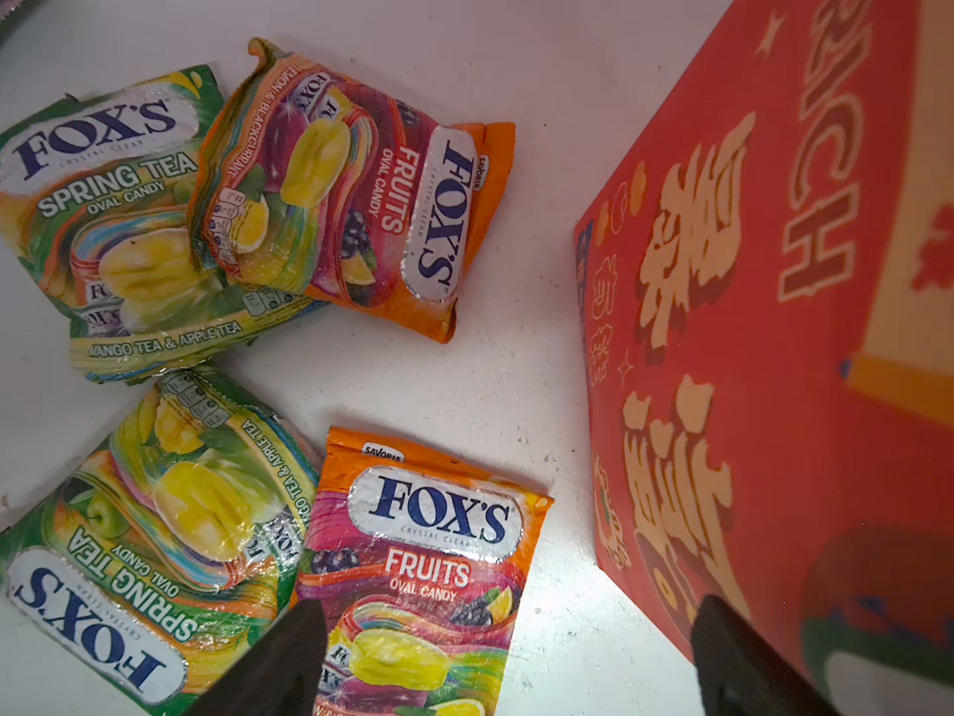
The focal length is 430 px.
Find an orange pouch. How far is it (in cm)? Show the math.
Position in the image: (427, 590)
Edge pixels: (300, 572), (515, 621)
Apparent size = sqrt((515 - 300)**2 + (621 - 572)**2) = 221 px
Physical size ~ 11.9 cm
Distance from the camera = focal length * physical size / apparent size = 430 * 11.9 / 221 = 23.2 cm
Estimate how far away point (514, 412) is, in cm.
27.6
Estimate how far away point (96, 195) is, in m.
0.218
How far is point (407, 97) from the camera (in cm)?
27.8
